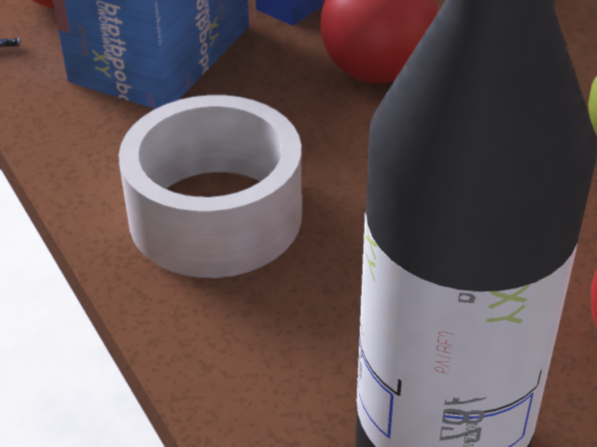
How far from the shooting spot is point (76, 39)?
0.681 meters

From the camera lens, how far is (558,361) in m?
0.538

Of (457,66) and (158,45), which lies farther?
(158,45)

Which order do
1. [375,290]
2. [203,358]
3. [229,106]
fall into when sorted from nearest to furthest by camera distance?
[375,290] → [203,358] → [229,106]

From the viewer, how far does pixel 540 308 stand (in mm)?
383

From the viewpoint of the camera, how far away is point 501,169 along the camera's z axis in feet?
1.109

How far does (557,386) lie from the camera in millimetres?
527

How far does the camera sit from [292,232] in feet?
1.954

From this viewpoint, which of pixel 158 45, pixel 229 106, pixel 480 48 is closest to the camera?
pixel 480 48

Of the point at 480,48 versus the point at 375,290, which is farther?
the point at 375,290

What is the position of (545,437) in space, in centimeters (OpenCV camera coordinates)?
(11.3, 9.8, 50.6)

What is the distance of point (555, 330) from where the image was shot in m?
0.409

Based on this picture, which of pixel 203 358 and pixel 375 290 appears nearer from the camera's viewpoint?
pixel 375 290

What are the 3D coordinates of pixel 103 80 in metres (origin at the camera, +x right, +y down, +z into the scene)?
(-0.123, -0.090, 0.693)

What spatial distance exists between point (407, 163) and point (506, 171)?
3.2 cm

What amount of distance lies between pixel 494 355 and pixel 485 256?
0.051 metres

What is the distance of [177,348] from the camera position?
54.6cm

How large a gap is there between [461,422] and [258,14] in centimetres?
42.4

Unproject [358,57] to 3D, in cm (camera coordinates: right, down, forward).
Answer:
(3.7, -10.1, 67.0)

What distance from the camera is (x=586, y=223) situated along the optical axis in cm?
61.0

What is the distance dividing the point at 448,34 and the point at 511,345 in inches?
4.67

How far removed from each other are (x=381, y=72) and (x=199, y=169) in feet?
0.426

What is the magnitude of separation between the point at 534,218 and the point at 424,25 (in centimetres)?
34.1
